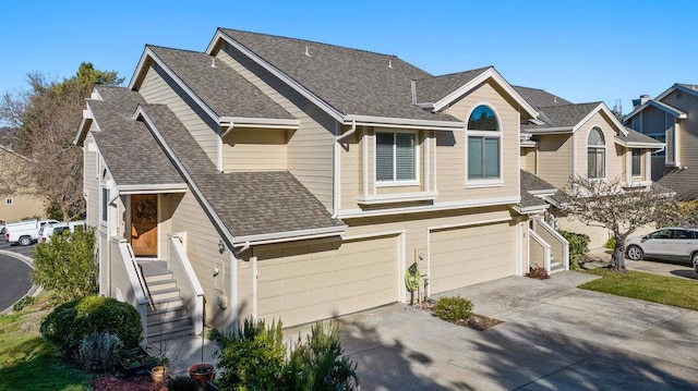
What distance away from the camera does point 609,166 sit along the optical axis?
2450 centimetres

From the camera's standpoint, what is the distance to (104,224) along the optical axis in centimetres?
1609

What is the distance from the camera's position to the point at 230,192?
13055mm

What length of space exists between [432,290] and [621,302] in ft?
18.2

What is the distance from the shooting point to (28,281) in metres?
22.2

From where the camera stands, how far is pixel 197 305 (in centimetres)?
1273

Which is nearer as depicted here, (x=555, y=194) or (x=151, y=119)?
(x=151, y=119)

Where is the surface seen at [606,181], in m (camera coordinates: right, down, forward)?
(11.84, -0.65, 24.11)

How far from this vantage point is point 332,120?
1331 cm

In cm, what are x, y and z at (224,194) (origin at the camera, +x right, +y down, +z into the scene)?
(-306, -3, 1287)

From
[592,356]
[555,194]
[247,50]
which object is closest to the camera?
[592,356]

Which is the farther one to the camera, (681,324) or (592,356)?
(681,324)

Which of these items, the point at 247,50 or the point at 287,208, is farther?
the point at 247,50

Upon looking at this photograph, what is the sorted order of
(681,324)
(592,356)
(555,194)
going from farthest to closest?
(555,194)
(681,324)
(592,356)

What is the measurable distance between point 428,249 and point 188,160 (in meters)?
7.47

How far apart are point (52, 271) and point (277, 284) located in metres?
7.84

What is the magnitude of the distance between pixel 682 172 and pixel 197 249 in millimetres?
29830

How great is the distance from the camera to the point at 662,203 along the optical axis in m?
20.1

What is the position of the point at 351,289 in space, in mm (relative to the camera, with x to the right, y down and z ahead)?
(74, 2561, 14344)

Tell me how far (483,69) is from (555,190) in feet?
25.0

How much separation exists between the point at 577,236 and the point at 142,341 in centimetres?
1702

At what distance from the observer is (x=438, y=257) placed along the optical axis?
54.3 ft

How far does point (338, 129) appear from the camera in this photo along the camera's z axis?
43.1 ft
